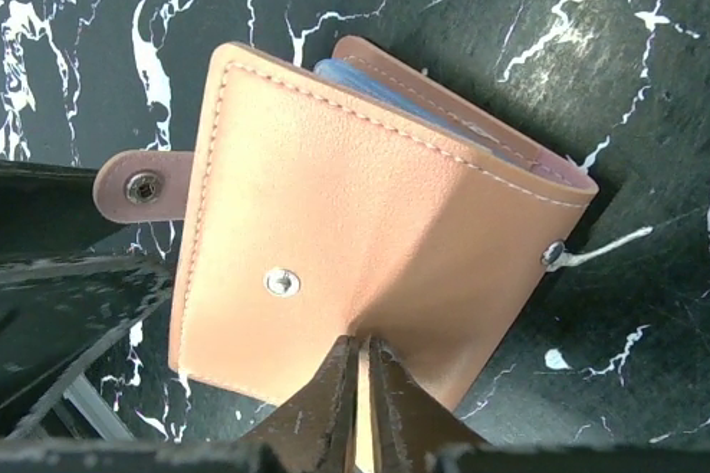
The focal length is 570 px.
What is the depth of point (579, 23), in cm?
11.2
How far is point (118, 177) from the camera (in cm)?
14.3
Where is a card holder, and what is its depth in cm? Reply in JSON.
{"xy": [342, 214], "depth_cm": 12.0}
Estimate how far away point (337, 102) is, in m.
0.107
